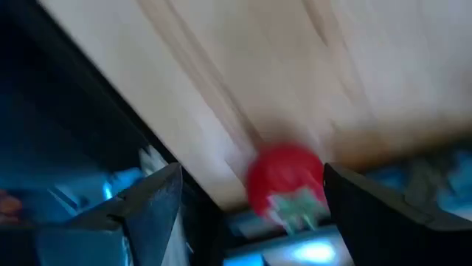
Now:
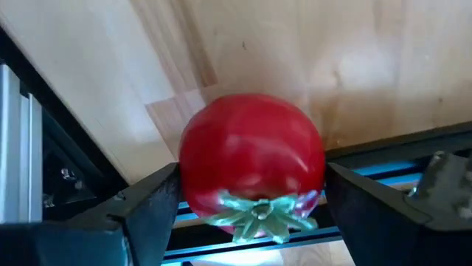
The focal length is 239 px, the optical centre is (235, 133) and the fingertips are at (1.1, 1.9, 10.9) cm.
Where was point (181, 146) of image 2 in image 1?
[246, 179]
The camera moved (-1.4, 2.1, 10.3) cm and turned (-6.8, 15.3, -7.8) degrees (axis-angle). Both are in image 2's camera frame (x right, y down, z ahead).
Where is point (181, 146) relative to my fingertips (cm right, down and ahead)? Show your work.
In image 1: (246, 179)
Lens distortion: small
With the camera's turn undone = (246, 179) rotated by (6.8, -15.3, 7.8) degrees = (177, 148)
Shift in x = 177 - 181 = -4 px, too small to triangulate
Depth by eye ≈ 10.2 cm
Right of the camera = (x - centre x) * depth / focal length = (181 - 235) * 10.2 / 239 = -2.3 cm
Down from the camera = (y - centre y) * depth / focal length = (146 - 133) * 10.2 / 239 = 0.6 cm
From the fingertips = (right, down, depth) - fingertips = (-2.3, 0.6, 10.2) - (1.1, 1.9, 10.9) = (-3.4, -1.3, -0.7) cm
If I closed now, would that point be between the fingertips? maybe
